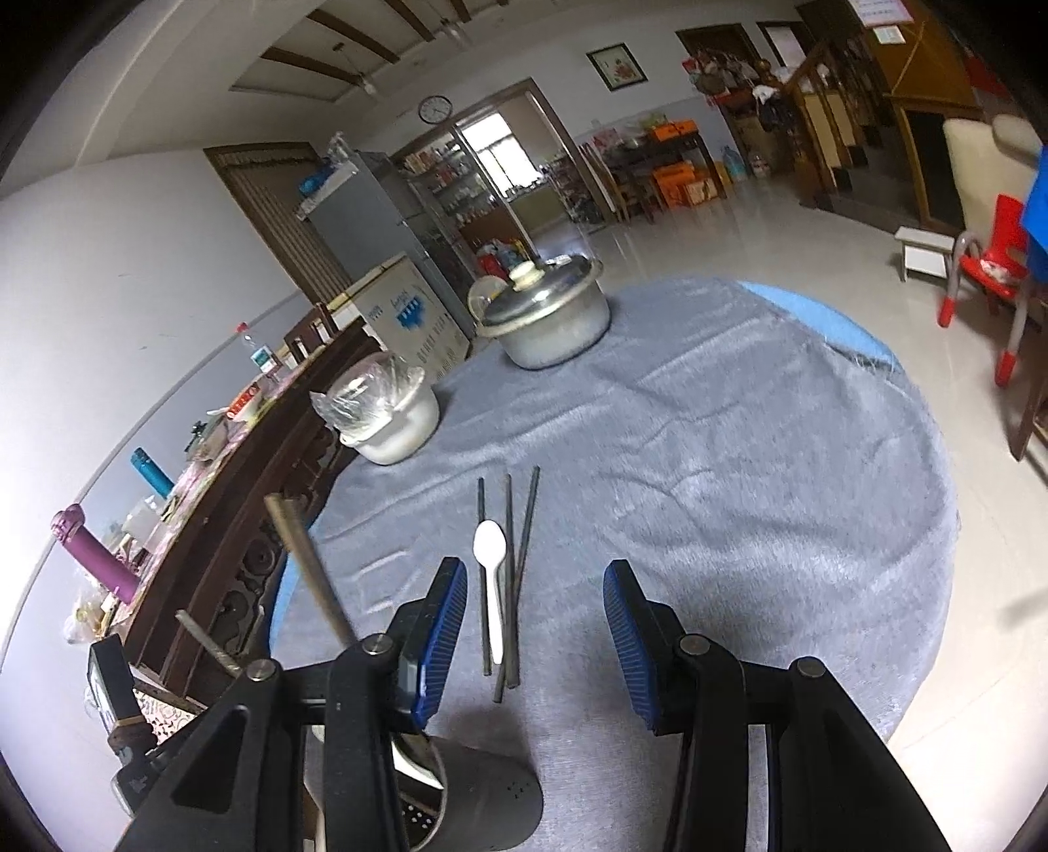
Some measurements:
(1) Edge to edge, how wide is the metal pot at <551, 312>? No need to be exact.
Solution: 198 mm.
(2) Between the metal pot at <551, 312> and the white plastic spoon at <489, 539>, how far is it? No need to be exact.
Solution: 317 mm.
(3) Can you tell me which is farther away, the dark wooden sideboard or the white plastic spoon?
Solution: The dark wooden sideboard.
